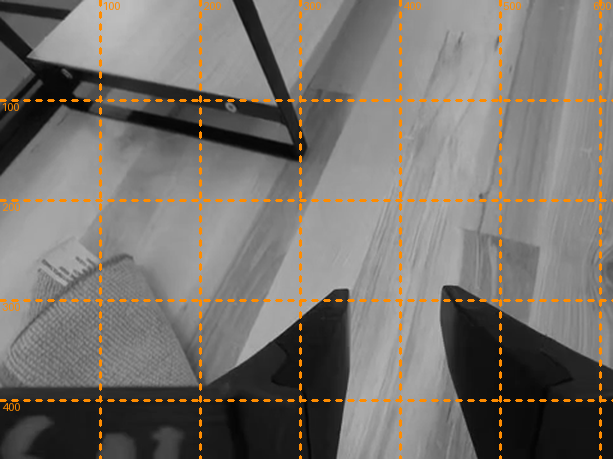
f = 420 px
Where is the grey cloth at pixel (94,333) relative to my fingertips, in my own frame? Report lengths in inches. left by 5.2 inches, down by 2.1 inches and forward by 2.6 inches
